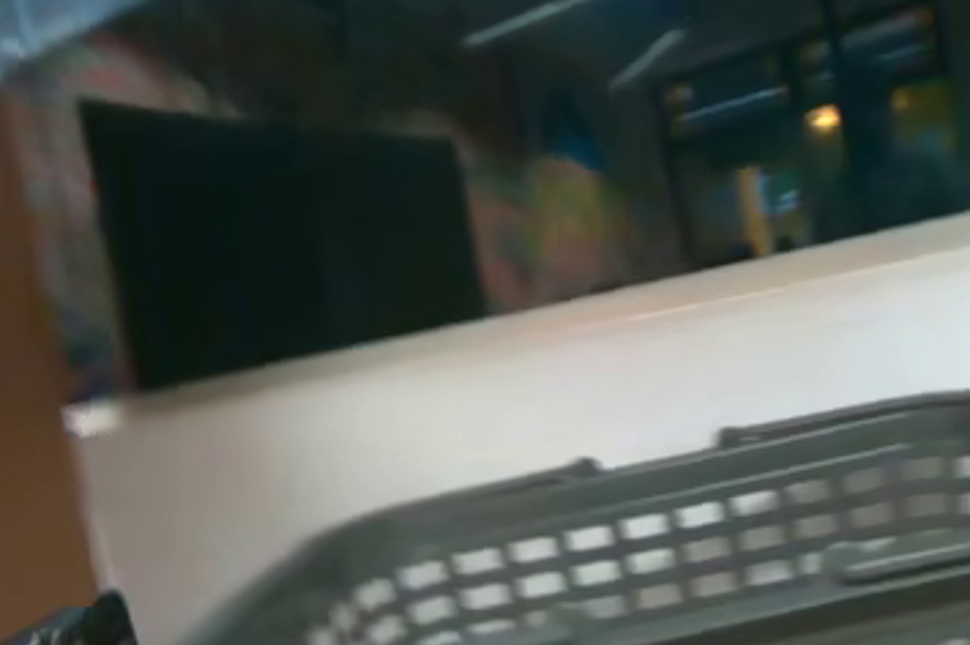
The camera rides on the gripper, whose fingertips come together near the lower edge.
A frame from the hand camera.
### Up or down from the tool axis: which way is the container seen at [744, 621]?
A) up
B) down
B

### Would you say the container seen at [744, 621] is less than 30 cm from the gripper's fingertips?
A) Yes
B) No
A

